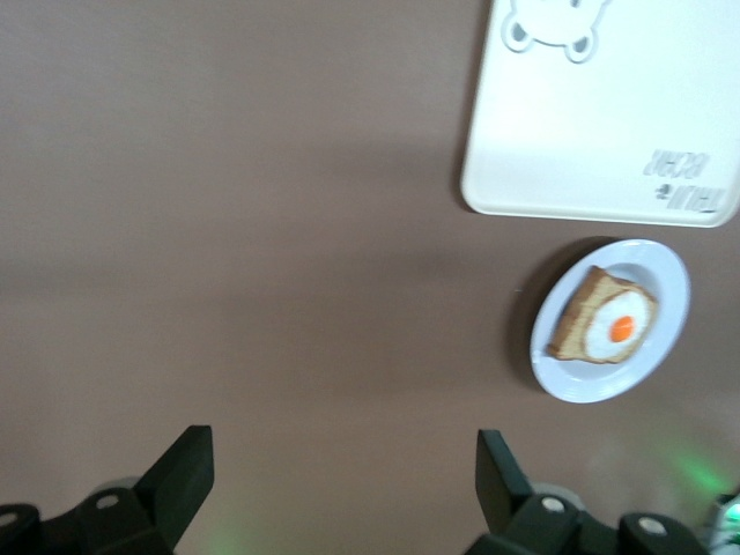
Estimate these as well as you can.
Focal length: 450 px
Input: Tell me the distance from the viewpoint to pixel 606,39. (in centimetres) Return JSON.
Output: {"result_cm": 44.0}
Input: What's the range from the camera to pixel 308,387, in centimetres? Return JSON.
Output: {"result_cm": 49.8}
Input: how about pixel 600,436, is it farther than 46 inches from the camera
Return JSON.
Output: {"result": false}
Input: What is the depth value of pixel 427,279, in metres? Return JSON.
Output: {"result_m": 0.488}
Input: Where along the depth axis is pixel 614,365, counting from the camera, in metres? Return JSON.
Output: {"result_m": 0.577}
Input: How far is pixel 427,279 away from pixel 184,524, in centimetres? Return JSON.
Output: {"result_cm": 38.5}
